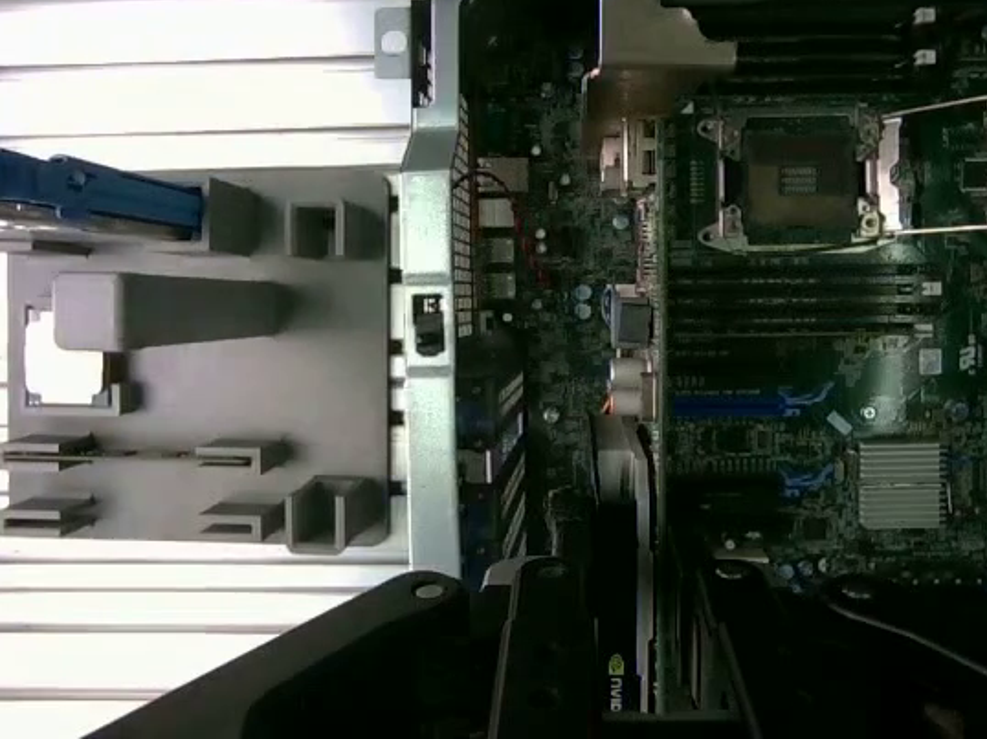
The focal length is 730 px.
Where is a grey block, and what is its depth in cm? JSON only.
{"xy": [103, 312], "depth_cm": 26.0}
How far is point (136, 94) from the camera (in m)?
0.409
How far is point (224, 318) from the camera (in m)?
0.342
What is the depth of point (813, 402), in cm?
37.5
